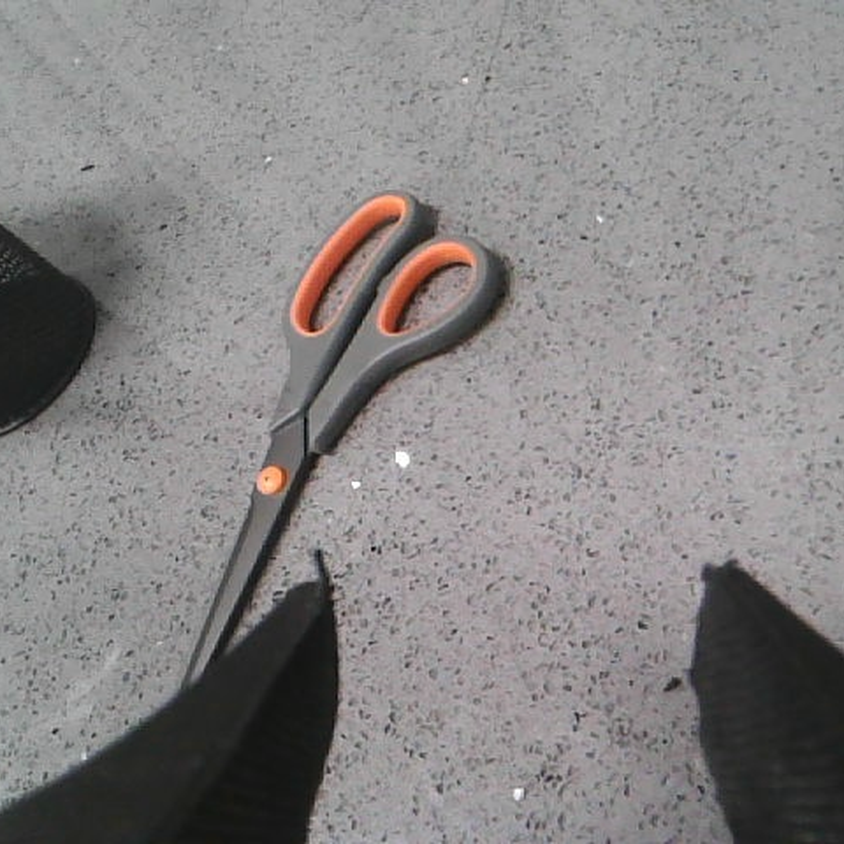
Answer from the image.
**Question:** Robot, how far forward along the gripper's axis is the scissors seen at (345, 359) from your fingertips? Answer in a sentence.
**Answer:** For the fingertips to be even with the scissors seen at (345, 359), the arm must advance 191 millimeters.

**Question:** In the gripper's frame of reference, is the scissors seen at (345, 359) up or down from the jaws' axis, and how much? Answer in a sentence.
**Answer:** The up/down offset of the scissors seen at (345, 359) from the tool axis, in the gripper's own frame, is 21 millimeters down.

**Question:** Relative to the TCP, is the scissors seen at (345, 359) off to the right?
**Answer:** Nope

